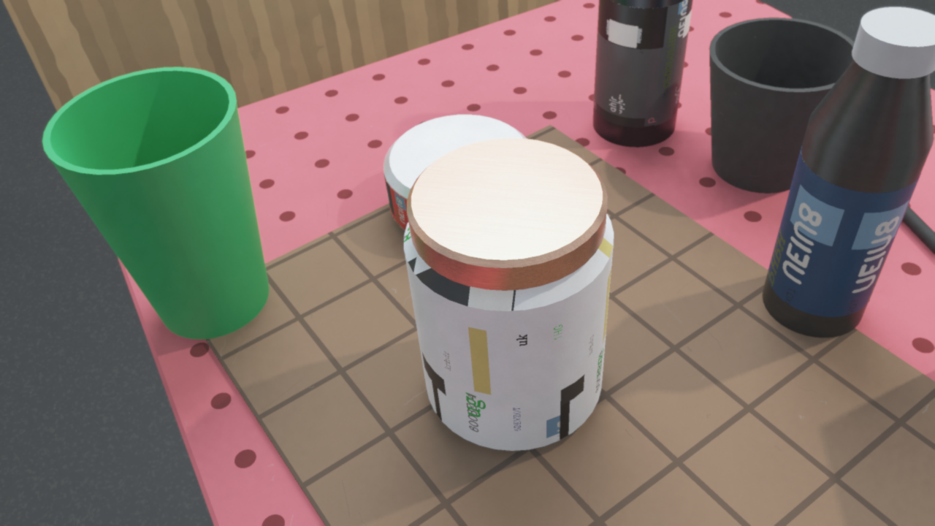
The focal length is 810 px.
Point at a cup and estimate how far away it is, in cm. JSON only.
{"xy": [172, 201], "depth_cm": 33.8}
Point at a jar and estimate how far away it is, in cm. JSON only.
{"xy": [510, 289], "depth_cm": 28.0}
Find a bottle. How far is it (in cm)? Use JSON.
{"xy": [855, 177], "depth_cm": 32.1}
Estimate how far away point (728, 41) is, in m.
0.459
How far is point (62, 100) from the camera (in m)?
0.670
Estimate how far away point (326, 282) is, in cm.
43.3
